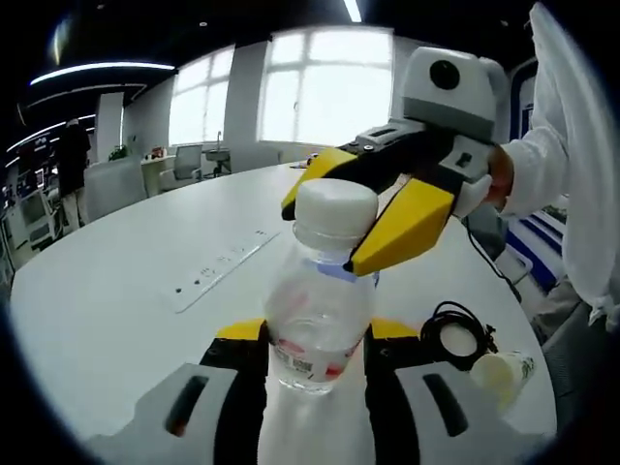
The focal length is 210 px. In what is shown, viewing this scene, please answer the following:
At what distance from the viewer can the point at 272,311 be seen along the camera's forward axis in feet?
0.299

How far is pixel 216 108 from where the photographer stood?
2612 mm

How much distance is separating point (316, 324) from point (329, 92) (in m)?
2.648

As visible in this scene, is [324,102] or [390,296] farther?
[324,102]

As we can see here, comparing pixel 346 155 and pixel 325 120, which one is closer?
pixel 346 155

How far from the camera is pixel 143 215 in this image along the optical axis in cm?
45.7

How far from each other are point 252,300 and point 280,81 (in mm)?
2883

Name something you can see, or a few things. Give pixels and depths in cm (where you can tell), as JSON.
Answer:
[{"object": "white round desk", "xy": [145, 281], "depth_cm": 23.8}, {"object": "small clear jar", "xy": [504, 373]}]

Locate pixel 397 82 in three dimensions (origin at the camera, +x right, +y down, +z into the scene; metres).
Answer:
(0.949, -1.714, 1.772)

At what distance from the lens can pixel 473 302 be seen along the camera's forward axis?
0.875 feet

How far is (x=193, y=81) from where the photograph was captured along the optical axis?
252.8 cm

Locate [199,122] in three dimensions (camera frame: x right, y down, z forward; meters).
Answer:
(-2.057, -1.902, 2.798)

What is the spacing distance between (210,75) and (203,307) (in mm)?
3913

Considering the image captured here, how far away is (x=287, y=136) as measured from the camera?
2.449 m

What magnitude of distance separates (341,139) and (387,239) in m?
2.469

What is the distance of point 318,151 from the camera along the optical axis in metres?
2.390

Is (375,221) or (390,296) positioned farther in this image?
(390,296)

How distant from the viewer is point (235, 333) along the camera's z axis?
0.286ft
